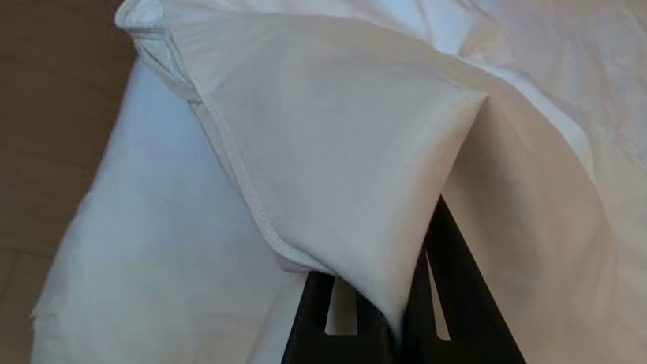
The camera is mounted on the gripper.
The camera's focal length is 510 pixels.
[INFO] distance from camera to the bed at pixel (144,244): 42.8 cm
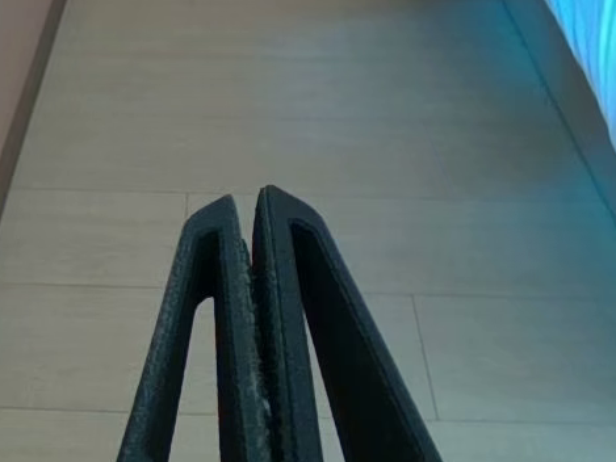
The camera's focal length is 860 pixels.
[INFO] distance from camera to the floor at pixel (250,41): 158.9 cm
